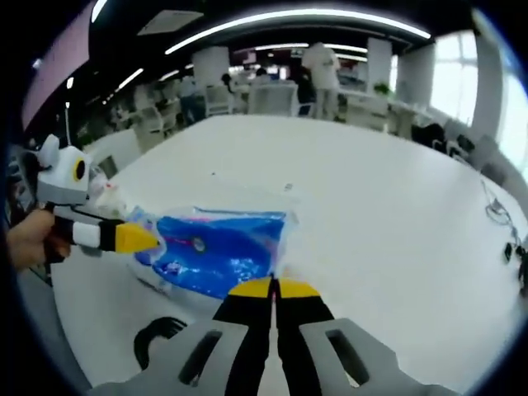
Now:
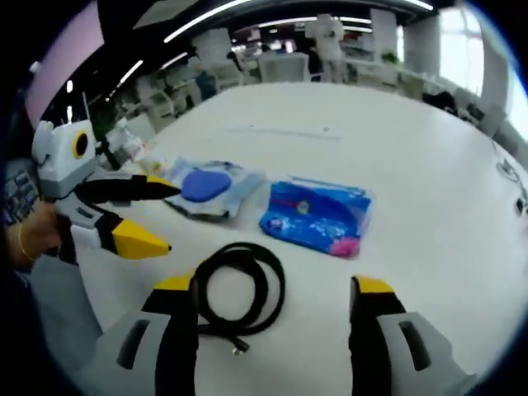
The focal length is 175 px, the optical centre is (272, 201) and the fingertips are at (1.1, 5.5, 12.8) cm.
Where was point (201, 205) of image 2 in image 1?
[147, 269]
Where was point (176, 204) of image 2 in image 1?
[130, 264]
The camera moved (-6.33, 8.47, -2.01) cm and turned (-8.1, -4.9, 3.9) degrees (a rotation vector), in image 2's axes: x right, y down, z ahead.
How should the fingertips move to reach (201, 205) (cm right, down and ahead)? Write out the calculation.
In image 1: (147, 269)
Lens distortion: too large to triangulate
Estimated depth: about 26.4 cm
Right of the camera: about -11.3 cm
Down from the camera: about 0.6 cm
From the fingertips = (right, down, depth) - fingertips = (-11.3, 0.6, 26.4) - (1.1, 5.5, 12.8) = (-12.4, -4.9, 13.6) cm
Between the fingers? no
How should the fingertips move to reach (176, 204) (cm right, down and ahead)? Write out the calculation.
In image 1: (130, 264)
Lens distortion: too large to triangulate
Estimated depth: about 27.0 cm
Right of the camera: about -16.6 cm
Down from the camera: about 0.5 cm
From the fingertips = (right, down, depth) - fingertips = (-16.6, 0.5, 27.0) - (1.1, 5.5, 12.8) = (-17.7, -5.0, 14.2) cm
Between the fingers? no
